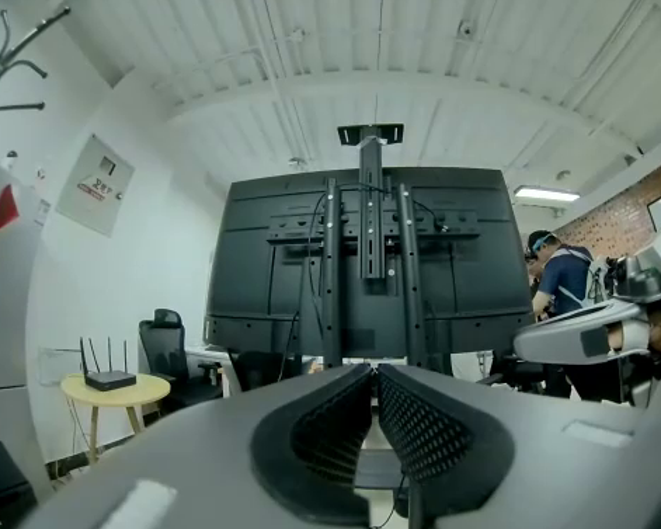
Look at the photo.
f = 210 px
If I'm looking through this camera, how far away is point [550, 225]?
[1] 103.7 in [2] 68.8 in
1
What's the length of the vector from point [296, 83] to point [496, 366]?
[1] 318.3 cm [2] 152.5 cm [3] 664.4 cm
1
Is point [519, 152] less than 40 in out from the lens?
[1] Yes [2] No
2
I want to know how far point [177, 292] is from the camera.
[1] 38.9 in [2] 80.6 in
2
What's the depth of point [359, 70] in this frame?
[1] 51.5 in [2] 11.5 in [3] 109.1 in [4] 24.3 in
1
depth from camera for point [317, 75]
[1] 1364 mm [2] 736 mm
1
